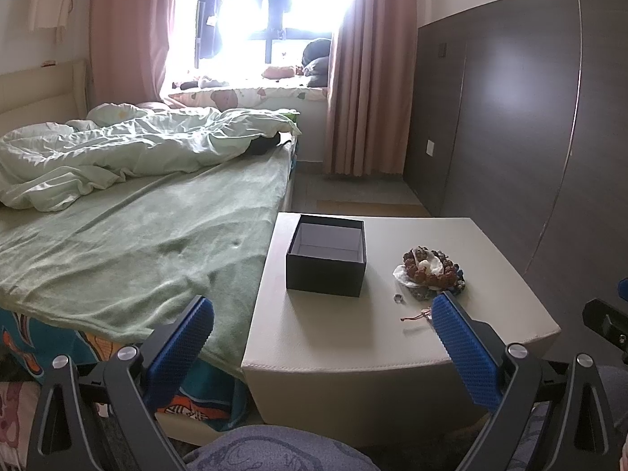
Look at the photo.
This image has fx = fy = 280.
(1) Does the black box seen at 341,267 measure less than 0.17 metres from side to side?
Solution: yes
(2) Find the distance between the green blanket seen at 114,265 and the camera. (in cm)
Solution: I'd estimate 37.3 centimetres.
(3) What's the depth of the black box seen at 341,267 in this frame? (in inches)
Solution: It's 14.0 inches away.
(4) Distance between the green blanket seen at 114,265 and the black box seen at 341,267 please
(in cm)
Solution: approx 38.5 centimetres
